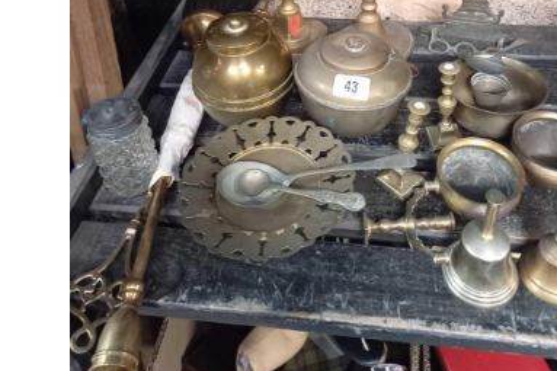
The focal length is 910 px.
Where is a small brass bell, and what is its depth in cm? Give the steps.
Position in the image: (482, 261)
Opposite edges: (477, 306), (490, 189)
Size in the image = sqrt((490 - 477)**2 + (306 - 189)**2) = 118 px
Real size ~ 10.7 cm
Depth = focal length * real size / size in the image = 910 * 10.7 / 118 = 82.5 cm
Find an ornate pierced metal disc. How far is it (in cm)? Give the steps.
Position in the image: (275, 216)
Opposite edges: (186, 227), (343, 149)
Size in the image = sqrt((343 - 186)**2 + (227 - 149)**2) = 175 px
Real size ~ 17.1 cm
Depth = focal length * real size / size in the image = 910 * 17.1 / 175 = 88.9 cm
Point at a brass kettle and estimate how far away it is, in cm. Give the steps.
Position in the image: (237, 66)
Opposite edges: (205, 12), (268, 114)
Size in the image = sqrt((268 - 205)**2 + (114 - 12)**2) = 120 px
Real size ~ 12.4 cm
Depth = focal length * real size / size in the image = 910 * 12.4 / 120 = 94.0 cm
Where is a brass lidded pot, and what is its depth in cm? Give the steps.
Position in the image: (352, 82)
Opposite edges: (294, 72), (406, 92)
Size in the image = sqrt((406 - 294)**2 + (92 - 72)**2) = 114 px
Real size ~ 11.5 cm
Depth = focal length * real size / size in the image = 910 * 11.5 / 114 = 91.8 cm
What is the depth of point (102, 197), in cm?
93.4
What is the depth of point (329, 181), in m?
0.904
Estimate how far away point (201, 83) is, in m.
0.947
